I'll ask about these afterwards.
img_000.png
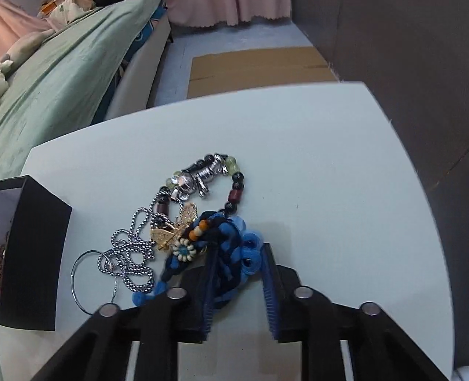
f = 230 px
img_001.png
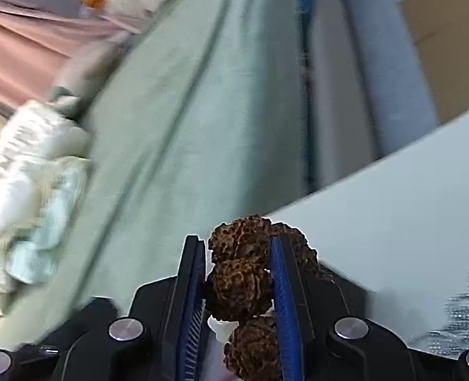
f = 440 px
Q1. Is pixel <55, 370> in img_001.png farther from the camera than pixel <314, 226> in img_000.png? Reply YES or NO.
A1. NO.

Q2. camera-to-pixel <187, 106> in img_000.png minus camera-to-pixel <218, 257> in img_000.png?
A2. 3.6 in.

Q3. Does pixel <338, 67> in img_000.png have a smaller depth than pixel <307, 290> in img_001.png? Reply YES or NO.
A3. NO.

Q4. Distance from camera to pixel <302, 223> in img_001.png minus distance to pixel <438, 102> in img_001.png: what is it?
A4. -20.6 in.

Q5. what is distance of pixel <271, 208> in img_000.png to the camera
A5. 5.7 in.

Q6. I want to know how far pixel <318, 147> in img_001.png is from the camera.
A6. 27.8 in.

